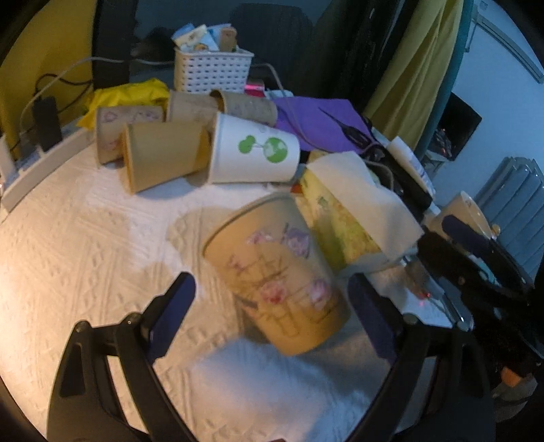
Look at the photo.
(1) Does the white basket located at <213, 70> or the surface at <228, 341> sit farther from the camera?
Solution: The white basket located at <213, 70>
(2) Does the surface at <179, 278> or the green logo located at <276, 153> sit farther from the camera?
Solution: The green logo located at <276, 153>
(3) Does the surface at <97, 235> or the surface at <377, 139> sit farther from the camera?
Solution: The surface at <377, 139>
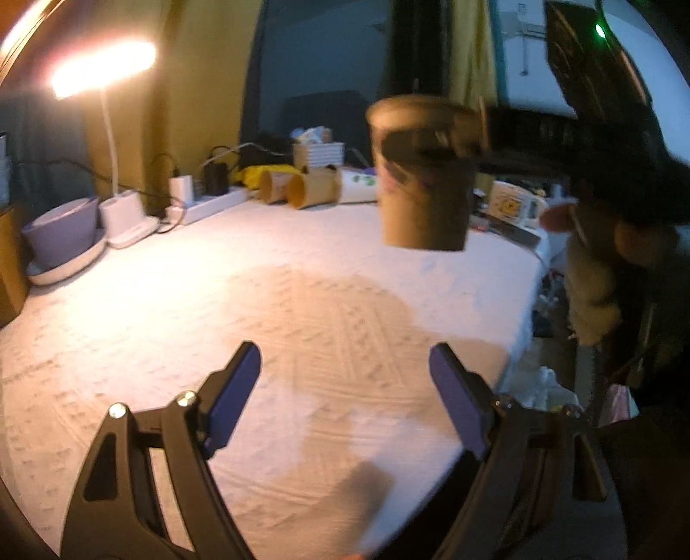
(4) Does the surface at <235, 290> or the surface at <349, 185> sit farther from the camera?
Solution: The surface at <349, 185>
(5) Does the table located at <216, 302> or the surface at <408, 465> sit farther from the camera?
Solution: The table located at <216, 302>
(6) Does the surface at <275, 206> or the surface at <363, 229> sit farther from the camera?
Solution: The surface at <275, 206>
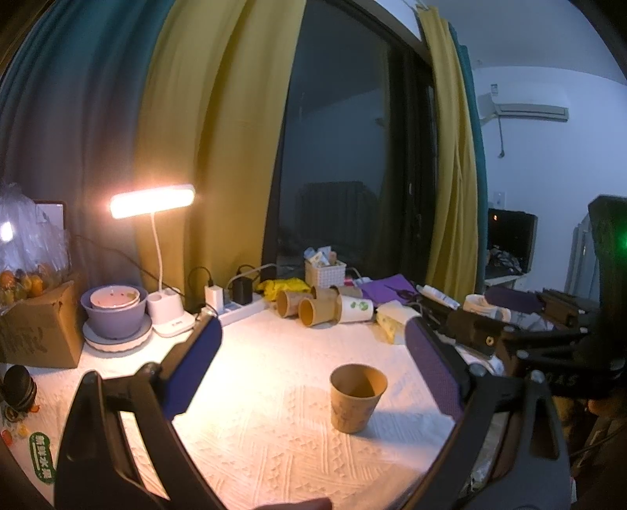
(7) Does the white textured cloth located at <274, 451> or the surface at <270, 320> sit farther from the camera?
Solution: The surface at <270, 320>
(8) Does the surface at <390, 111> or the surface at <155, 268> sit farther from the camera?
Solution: The surface at <390, 111>
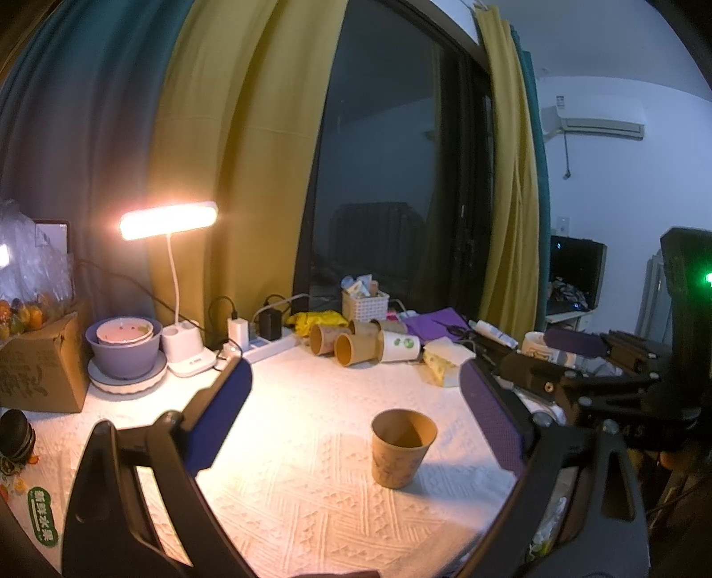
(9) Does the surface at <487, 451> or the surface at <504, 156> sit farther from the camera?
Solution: The surface at <504, 156>
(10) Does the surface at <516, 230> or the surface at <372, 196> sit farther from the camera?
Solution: The surface at <516, 230>
